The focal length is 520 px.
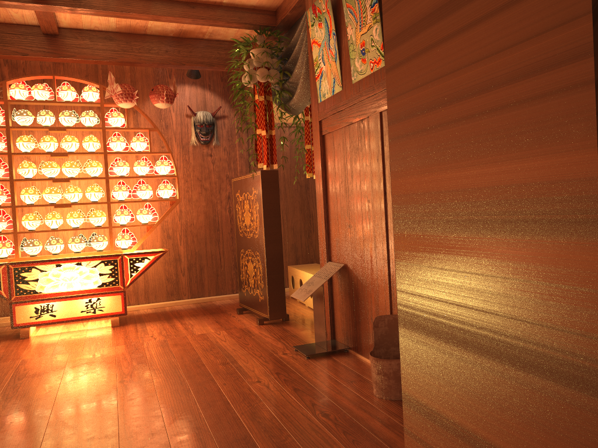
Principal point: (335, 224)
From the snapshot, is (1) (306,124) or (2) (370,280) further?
(1) (306,124)

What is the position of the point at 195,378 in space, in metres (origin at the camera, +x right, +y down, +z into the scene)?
(-0.78, 0.87, 2.90)

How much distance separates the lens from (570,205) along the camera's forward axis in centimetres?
24

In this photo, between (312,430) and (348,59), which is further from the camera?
(348,59)

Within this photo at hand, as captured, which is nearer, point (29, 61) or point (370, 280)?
point (370, 280)

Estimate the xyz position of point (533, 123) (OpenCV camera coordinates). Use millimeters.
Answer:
(99, -50, 258)

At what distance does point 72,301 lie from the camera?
4372mm

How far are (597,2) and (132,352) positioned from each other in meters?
3.65

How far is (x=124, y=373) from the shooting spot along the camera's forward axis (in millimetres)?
3087

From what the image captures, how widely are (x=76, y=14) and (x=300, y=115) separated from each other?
270 cm

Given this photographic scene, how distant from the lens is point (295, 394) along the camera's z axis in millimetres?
2567

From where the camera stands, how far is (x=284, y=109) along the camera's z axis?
13.9ft

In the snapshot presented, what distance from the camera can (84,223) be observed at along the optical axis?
200 inches

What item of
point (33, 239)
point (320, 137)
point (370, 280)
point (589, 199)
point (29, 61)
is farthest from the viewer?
point (29, 61)

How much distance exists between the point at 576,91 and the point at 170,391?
2.83 m

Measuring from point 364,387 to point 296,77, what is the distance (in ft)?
7.96

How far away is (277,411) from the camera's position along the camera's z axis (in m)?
2.36

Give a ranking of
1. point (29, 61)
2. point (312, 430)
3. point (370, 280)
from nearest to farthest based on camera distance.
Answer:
point (312, 430) → point (370, 280) → point (29, 61)

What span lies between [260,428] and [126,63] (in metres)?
3.58

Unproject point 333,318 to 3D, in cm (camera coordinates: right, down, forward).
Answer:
(-1, 64, 350)

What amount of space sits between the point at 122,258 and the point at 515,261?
15.4 feet

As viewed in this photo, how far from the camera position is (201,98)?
553 cm

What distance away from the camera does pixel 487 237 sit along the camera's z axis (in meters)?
0.30
